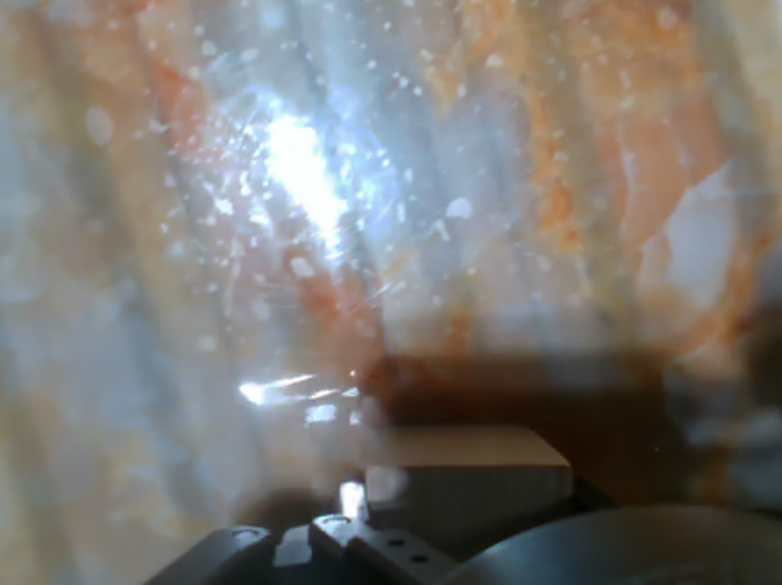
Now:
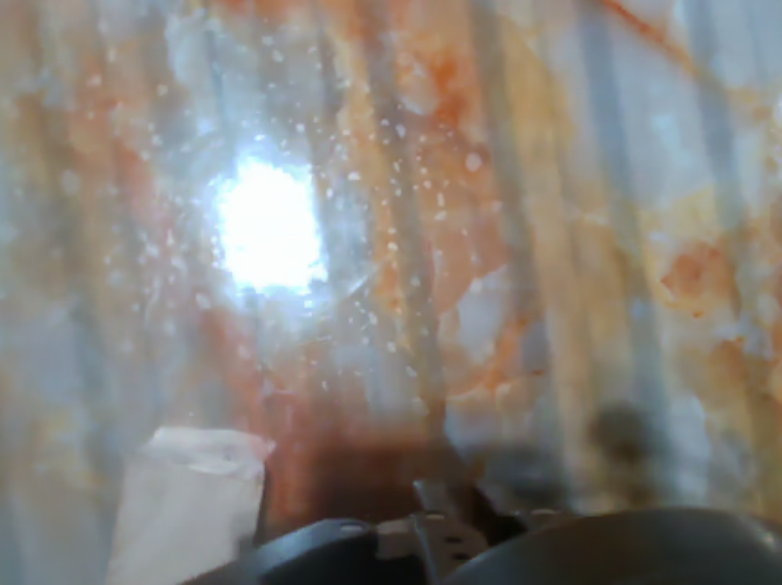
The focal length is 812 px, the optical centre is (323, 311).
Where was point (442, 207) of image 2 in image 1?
[628, 90]
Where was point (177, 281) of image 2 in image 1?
[262, 244]
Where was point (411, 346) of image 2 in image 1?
[604, 296]
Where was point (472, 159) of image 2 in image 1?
[665, 14]
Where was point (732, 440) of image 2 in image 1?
out of view
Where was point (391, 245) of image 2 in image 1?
[559, 155]
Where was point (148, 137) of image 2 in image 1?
[196, 46]
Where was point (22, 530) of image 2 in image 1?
out of view
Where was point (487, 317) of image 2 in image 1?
[709, 241]
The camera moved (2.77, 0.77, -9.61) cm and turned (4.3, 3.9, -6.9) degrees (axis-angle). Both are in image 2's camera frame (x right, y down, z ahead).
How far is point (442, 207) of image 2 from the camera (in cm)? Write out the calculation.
In image 1: (628, 90)
Lens distortion: small
With the camera's turn undone = (628, 90) rotated by (-4.3, -3.9, 6.9) degrees = (582, 192)
Shift in x = 582 - 442 = 140 px
Pixels from centre = 582 - 323 = 259 px
Depth = (focal length * move right - pixels from centre * move ahead) / shift = (812 * 2.77 - 259 * (-9.61)) / 140 = (2249.24 - (-2488.99)) / 140 = 4738.23 / 140 = 33.8 cm
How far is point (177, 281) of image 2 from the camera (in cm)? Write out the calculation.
In image 1: (262, 244)
Lens distortion: small
With the camera's turn undone = (262, 244) rotated by (-4.3, -3.9, 6.9) degrees = (211, 295)
Shift in x = 211 - 177 = 34 px
Pixels from centre = 211 - 323 = -112 px
Depth = (focal length * move right - pixels from centre * move ahead) / shift = (812 * 2.77 - (-112) * (-9.61)) / 34 = (2249.24 - 1076.32) / 34 = 1172.92 / 34 = 34.5 cm
